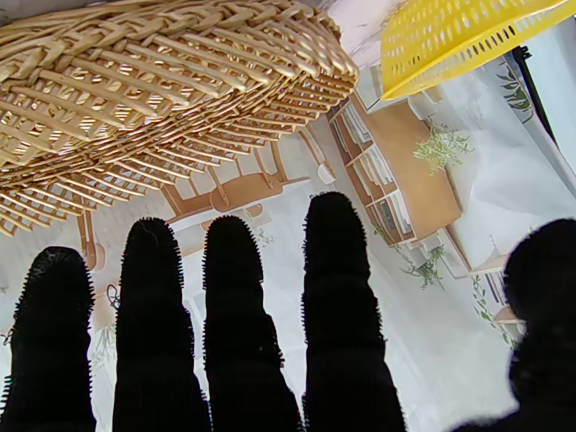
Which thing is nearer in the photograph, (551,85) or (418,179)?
(418,179)

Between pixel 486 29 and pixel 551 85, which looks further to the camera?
pixel 551 85

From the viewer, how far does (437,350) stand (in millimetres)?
947

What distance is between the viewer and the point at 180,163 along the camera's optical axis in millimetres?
382

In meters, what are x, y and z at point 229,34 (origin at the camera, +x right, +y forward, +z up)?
(-0.029, 0.196, 0.090)

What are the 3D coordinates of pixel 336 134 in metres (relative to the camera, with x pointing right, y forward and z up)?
(0.117, 1.020, 0.205)

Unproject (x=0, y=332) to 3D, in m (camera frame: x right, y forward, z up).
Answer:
(-0.412, 0.540, -0.167)

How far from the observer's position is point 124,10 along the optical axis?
19.0 centimetres

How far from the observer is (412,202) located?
105.9cm

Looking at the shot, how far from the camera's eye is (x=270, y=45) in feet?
0.674

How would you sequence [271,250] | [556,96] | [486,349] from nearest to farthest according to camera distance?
[271,250] < [486,349] < [556,96]

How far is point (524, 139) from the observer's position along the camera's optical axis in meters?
1.158

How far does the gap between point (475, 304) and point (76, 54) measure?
1103 millimetres

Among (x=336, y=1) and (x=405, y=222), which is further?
(x=405, y=222)

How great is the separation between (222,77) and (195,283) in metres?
0.544

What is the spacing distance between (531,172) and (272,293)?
2.688 ft

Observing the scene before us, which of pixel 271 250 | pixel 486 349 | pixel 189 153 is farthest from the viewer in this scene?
pixel 486 349

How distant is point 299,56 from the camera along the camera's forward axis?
0.702 feet

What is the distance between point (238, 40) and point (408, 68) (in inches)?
8.70

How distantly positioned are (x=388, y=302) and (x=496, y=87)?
726 millimetres

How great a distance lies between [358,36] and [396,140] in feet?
2.232

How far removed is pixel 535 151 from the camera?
1.143 meters

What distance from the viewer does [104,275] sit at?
62.8 cm
